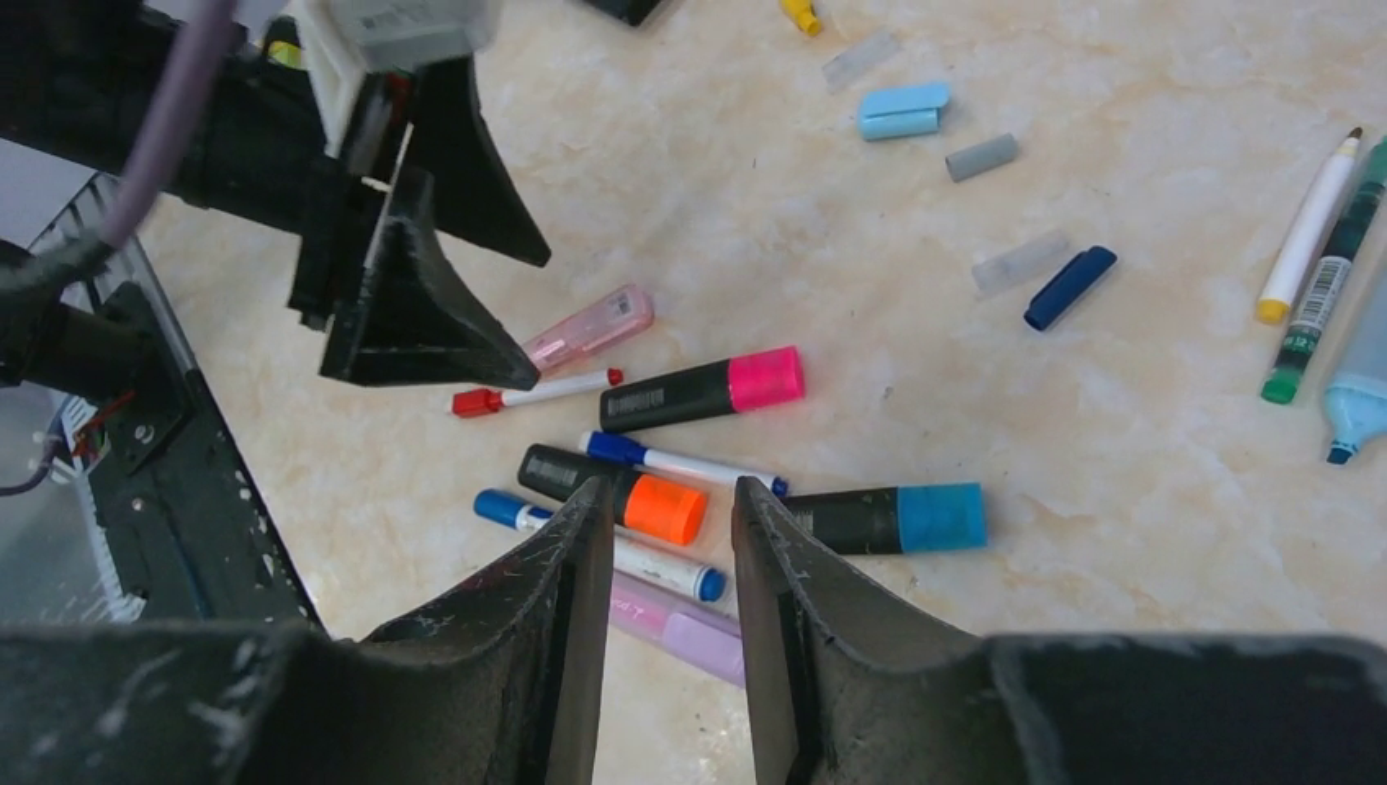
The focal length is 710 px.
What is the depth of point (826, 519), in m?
0.296
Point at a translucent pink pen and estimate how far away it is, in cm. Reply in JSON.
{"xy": [619, 314], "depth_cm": 37.8}
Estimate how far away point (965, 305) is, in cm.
31.9
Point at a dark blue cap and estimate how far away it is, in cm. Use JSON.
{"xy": [1085, 269], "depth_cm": 29.3}
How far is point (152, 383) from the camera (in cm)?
53.9
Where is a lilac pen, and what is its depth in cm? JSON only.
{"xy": [695, 633], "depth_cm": 29.8}
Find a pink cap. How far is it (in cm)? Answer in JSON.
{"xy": [763, 375], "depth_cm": 32.7}
